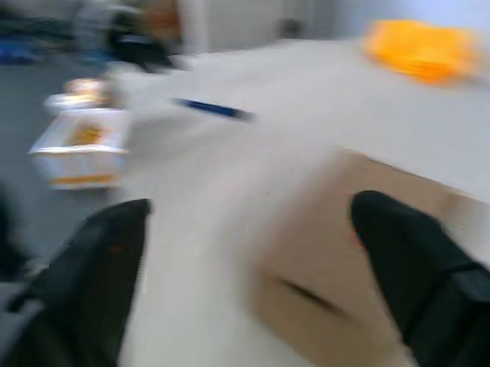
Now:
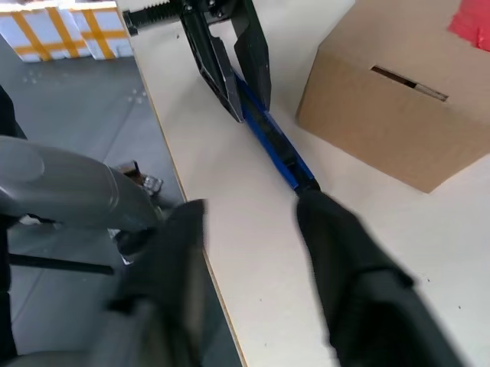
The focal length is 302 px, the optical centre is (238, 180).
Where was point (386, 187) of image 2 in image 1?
out of view
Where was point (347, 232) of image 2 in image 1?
on the gripper
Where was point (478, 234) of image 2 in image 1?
out of view
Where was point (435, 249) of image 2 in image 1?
out of view
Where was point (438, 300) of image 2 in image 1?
out of view
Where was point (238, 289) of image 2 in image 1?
out of view
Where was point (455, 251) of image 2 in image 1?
out of view
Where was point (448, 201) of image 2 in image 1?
out of view
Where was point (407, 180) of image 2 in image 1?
out of view
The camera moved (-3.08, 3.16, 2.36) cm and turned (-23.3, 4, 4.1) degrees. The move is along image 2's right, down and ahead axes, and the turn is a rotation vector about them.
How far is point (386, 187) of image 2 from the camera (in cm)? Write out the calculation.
Same point in image 1: out of view, so can't triangulate
Estimated depth: about 21.3 cm
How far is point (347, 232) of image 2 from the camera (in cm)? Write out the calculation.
Same point in image 1: it moves with the camera, so can't triangulate
Estimated depth: about 7.2 cm
